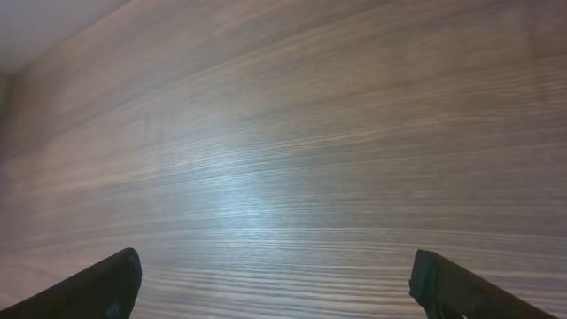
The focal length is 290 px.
> Tell me how far into the scene the point at <61, 193> sits, measured from the camera. In cm, please. Roughly is fine. Spell it out.
fifty-three centimetres
> depth of the point at <295, 247>
In cm, please. Roughly is fine. Spell it out.
twenty-nine centimetres
> What depth does the camera see the point at <151, 51> at? In cm, please. Roughly is fine. Spell it out.
fifty centimetres
> How far apart are the point at <61, 193> and the point at <562, 200> in real space, point to point? In cm, please. Roughly is fine. Spell it out.
seventy centimetres
> how far is the point at <87, 27> from the point at <151, 51> in real life
In cm, please. Roughly is fine. Spell it out.
twenty-nine centimetres
